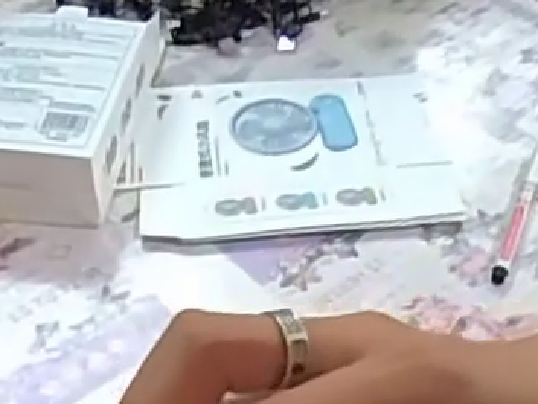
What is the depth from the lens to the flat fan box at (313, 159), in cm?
68.2
